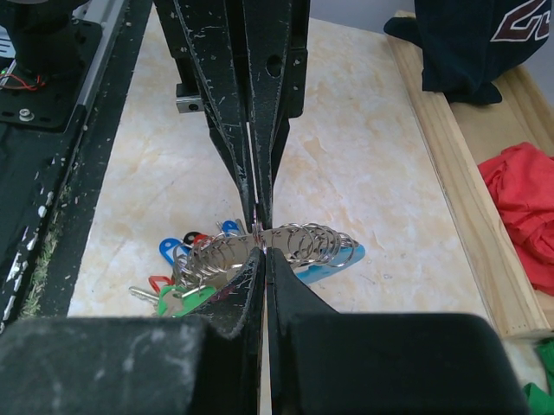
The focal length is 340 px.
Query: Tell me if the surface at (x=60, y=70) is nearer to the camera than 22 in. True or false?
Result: True.
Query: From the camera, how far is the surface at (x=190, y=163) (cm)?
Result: It's roughly 39.0 cm from the lens.
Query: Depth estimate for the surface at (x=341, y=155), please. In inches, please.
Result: 18.0 in.
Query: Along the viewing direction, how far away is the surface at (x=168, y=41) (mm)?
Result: 161 mm.
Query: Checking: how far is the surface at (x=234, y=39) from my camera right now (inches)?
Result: Looks like 5.8 in.
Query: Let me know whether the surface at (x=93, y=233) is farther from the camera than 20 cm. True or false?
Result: True.
